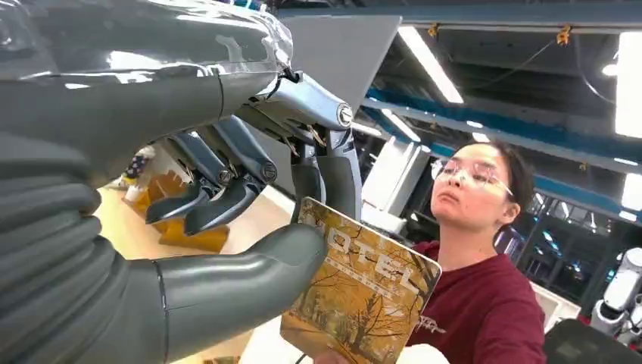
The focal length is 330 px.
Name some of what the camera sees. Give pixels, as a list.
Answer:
- card (360,299)

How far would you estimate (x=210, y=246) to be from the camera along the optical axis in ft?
2.527
